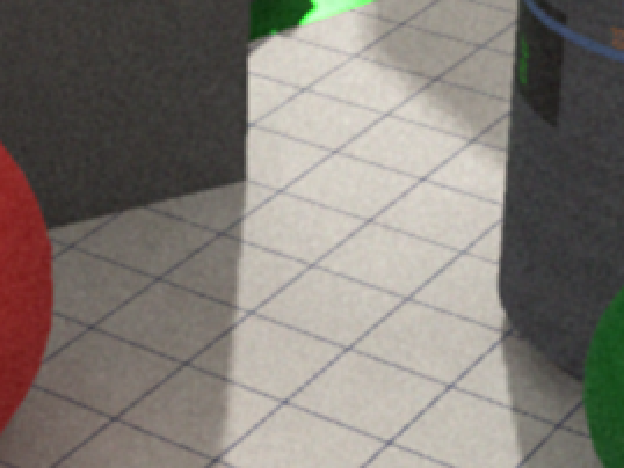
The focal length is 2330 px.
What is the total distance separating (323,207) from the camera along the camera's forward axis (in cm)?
53.9

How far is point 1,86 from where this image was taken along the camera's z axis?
0.502m

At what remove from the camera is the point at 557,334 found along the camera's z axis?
18.50 inches

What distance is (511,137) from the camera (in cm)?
47.4

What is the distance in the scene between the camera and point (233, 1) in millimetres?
523

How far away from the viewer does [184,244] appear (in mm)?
522

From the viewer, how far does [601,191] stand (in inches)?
17.63

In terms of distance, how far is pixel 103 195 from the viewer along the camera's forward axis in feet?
1.735
